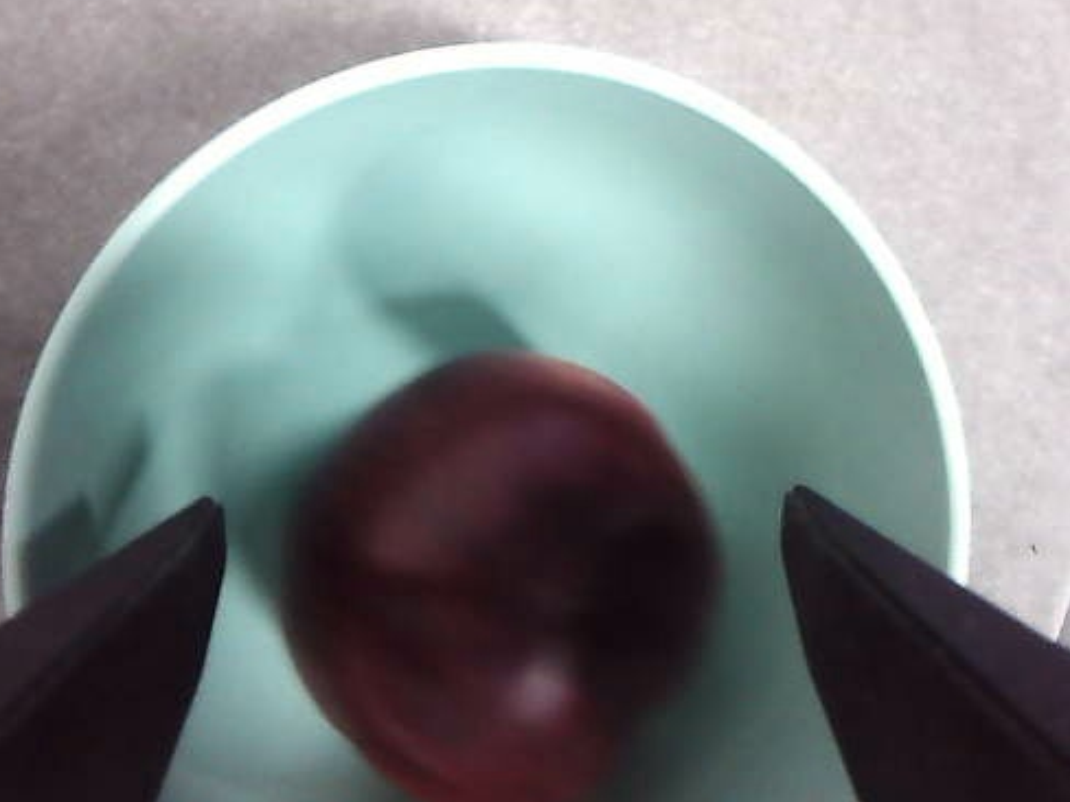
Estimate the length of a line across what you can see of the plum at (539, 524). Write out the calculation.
Actual size ≈ 5.8 cm
Opposite edges: (360, 748), (639, 401)
Apparent size = sqrt((639 - 360)^2 + (748 - 401)^2) = 445 px
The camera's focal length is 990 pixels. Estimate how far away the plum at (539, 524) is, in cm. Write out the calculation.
Depth = focal length * actual size / apparent size = 990 * 5.8 / 445 = 12.9 cm
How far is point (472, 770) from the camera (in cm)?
12.1
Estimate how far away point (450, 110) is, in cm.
14.0
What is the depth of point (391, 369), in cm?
17.5
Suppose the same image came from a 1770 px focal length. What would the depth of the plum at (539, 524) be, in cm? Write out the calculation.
Depth = focal length * actual size / apparent size = 1770 * 5.8 / 445 = 23.1 cm
